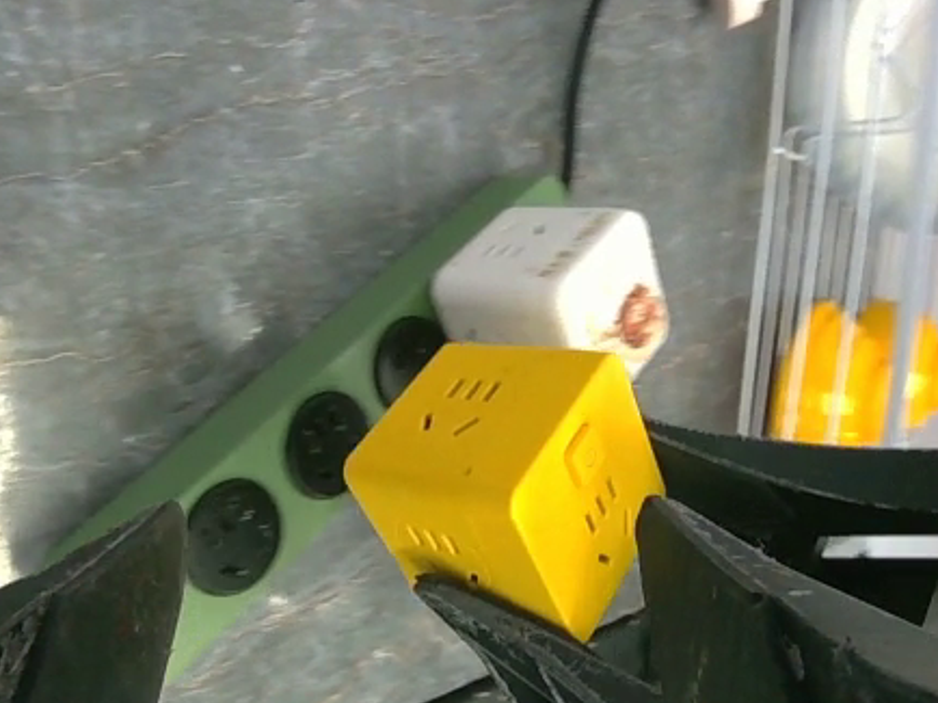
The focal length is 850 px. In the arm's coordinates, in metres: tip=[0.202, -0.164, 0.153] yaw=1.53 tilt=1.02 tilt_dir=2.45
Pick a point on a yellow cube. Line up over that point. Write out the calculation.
Yellow cube: pixel (502, 479)
Spot straight below the gripper: (73, 435)
Error right in the picture ≈ 0.052 m
Error up in the picture ≈ -0.003 m
Picture right, in the arm's axes = (cos(yaw), sin(yaw)) = (cos(1.53), sin(1.53)) = (0.041, 0.999)
Picture up, in the arm's axes = (-sin(yaw), cos(yaw)) = (-0.999, 0.041)
Move = error right × picture right + error up × picture up = 0.052 × (0.041, 0.999) + (-0.003) × (-0.999, 0.041) = (0.005, 0.052) m
New position = tip + move = (0.202, -0.164) + (0.005, 0.052) = (0.207, -0.112) m
Length of the move = √(0.005² + 0.052²) = 0.052 m
Lined up already (within 0.02 m)? 0.052 ≥ 0.02, so no
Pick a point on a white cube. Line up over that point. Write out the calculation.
White cube: pixel (554, 275)
Spot straight below the gripper: (73, 435)
Error right in the picture ≈ 0.118 m
Error up in the picture ≈ 0.048 m
Picture right, in the arm's axes = (cos(yaw), sin(yaw)) = (cos(1.53), sin(1.53)) = (0.041, 0.999)
Picture up, in the arm's axes = (-sin(yaw), cos(yaw)) = (-0.999, 0.041)
Move = error right × picture right + error up × picture up = 0.118 × (0.041, 0.999) + 0.048 × (-0.999, 0.041) = (-0.043, 0.120) m
New position = tip + move = (0.202, -0.164) + (-0.043, 0.120) = (0.159, -0.044) m
Length of the move = √((-0.043)² + 0.120²) = 0.127 m
Lined up already (within 0.02 m)? 0.127 ≥ 0.02, so no
